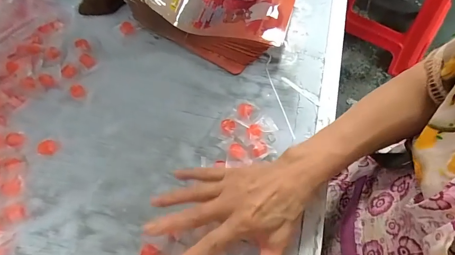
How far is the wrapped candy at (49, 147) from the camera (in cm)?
42.8
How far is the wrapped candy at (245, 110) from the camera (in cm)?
44.1
